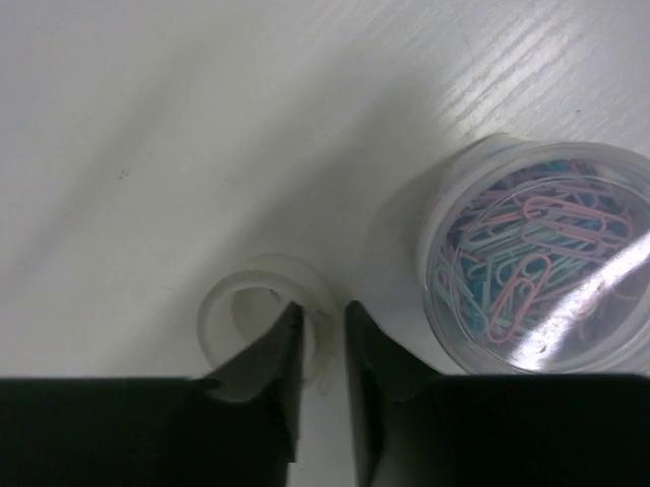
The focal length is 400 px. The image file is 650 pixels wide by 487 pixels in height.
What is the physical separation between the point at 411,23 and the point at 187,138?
0.285 ft

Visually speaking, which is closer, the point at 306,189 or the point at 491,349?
the point at 491,349

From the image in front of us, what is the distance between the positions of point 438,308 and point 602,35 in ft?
0.314

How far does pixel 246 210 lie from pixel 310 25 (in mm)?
67

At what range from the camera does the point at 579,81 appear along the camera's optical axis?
121 mm

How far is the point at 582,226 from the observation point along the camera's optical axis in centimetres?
9.5

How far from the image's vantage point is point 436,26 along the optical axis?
124 millimetres

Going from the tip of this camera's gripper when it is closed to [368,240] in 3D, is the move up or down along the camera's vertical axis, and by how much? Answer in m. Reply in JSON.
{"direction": "up", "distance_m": 0.025}

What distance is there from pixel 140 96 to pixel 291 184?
0.212 ft

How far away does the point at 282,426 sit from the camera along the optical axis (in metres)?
0.065

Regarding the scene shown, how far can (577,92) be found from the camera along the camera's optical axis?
122 millimetres

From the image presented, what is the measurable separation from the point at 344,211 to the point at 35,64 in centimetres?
12.9

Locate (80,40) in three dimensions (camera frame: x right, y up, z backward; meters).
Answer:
(-0.091, 0.075, -0.143)

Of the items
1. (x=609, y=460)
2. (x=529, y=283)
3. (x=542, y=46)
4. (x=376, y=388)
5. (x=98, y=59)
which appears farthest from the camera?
(x=98, y=59)

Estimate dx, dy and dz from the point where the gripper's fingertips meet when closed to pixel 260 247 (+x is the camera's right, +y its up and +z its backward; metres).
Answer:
(-0.025, 0.023, -0.005)

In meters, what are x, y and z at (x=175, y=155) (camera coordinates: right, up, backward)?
(-0.058, 0.034, -0.149)

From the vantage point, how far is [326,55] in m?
0.131

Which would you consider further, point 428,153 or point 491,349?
point 428,153

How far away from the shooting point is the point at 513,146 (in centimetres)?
12.4

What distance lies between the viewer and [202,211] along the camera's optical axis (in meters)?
0.153

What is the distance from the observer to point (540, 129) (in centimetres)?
12.7

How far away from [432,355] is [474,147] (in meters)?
0.078

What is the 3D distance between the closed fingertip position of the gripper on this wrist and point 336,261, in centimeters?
1.8

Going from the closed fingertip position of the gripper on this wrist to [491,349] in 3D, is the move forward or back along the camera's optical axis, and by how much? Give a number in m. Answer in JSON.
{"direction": "back", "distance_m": 0.044}

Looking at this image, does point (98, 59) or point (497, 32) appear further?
point (98, 59)

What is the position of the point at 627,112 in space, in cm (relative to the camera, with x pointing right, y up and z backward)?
(9.1, 4.1, -12.1)

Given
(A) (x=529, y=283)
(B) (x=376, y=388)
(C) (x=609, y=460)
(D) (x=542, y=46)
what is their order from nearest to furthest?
(C) (x=609, y=460) < (B) (x=376, y=388) < (A) (x=529, y=283) < (D) (x=542, y=46)
